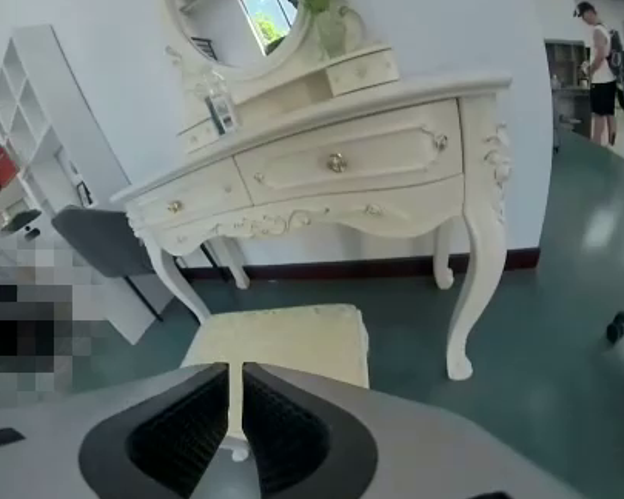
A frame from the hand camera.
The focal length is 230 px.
Between the stool at <282, 331> and the table at <335, 167>, the object deeper in the scene is the stool.
The table at <335, 167> and the stool at <282, 331> sit about 0.313 metres from each other.
Checking the spot at <379, 304> against the spot at <330, 358>, the farther from the camera turns out to be the spot at <379, 304>.
The z-distance from the camera to the spot at <288, 147> is 0.390 metres.
The actual distance between the spot at <379, 304> and the spot at <310, 313> is close to 0.582 metres.
The camera is separated from the spot at <85, 379> by 0.794 metres.
Looking at the spot at <452, 277> and the spot at <254, 313>, the one further back is the spot at <452, 277>.
The camera is separated from the spot at <310, 313> by 0.464 metres.
